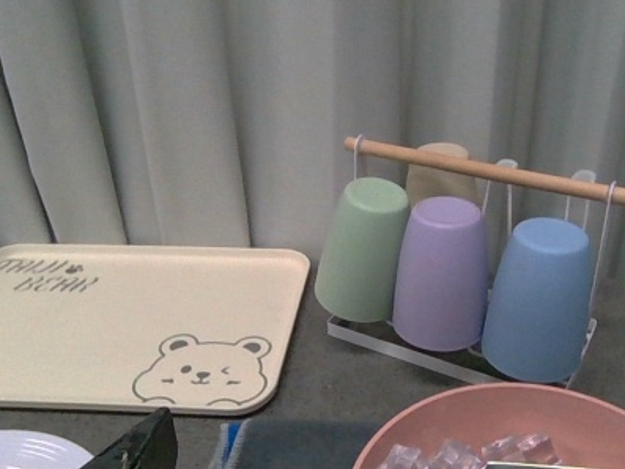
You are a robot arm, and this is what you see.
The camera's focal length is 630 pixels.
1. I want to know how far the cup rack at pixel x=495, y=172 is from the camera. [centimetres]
50.5
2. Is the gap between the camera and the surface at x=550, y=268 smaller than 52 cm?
Yes.
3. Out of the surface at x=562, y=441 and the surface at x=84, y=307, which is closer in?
surface at x=562, y=441
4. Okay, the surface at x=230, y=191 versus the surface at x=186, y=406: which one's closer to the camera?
surface at x=186, y=406
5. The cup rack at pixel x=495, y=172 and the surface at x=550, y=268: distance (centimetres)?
12.0
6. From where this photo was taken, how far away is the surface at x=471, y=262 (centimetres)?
45.9
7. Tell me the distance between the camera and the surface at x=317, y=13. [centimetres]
59.8
